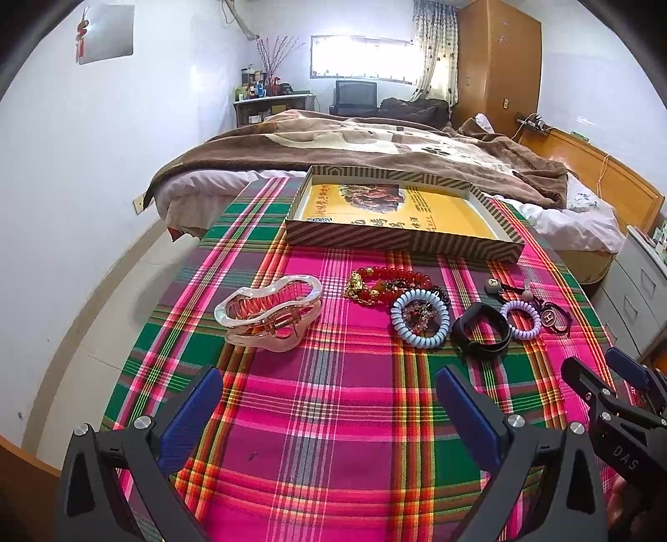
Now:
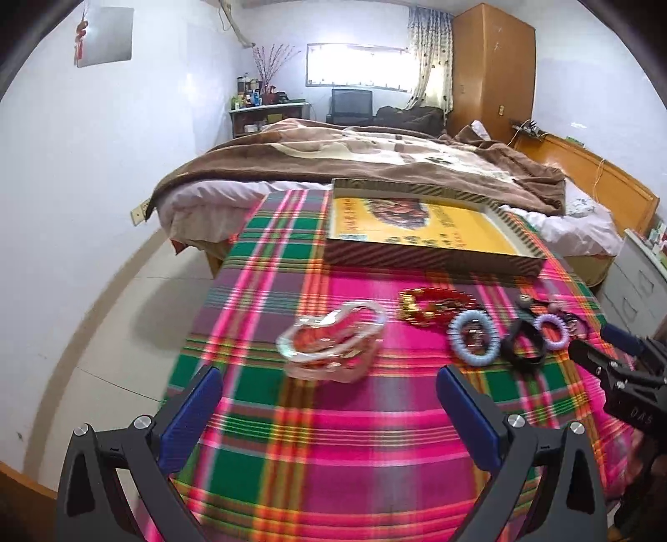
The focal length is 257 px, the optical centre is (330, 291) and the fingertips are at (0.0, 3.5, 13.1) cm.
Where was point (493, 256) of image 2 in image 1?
[460, 238]
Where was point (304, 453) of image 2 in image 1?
[227, 412]
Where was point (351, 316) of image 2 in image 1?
[286, 289]
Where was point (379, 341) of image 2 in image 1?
[318, 315]
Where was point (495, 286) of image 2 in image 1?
[462, 270]
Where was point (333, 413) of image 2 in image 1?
[260, 379]
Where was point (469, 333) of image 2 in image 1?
[417, 314]
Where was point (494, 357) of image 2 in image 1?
[443, 341]
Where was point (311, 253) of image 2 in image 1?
[276, 235]
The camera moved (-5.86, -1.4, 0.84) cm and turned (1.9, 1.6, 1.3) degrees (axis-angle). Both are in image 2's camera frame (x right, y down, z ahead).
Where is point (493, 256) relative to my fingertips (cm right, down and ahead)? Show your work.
Same point in image 1: (460, 238)
Lens distortion: too large to triangulate
Depth ≈ 27.7 cm
Right of the camera ≈ 20.7 cm
Down from the camera ≈ -4.5 cm
From the fingertips = (right, down, depth) - fingertips = (20.7, -4.5, 27.7) - (0.0, 3.5, 13.1) = (20.7, -8.0, 14.6) cm
Between the fingers? no
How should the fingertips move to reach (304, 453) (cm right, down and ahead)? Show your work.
Same point in image 1: (227, 412)
Lens distortion: too large to triangulate
Depth ≈ 14.7 cm
Right of the camera ≈ -1.7 cm
Down from the camera ≈ 10.8 cm
From the fingertips = (right, down, depth) - fingertips = (-1.7, 10.8, 14.7) - (0.0, 3.5, 13.1) = (-1.7, 7.3, 1.6) cm
Between the fingers? no
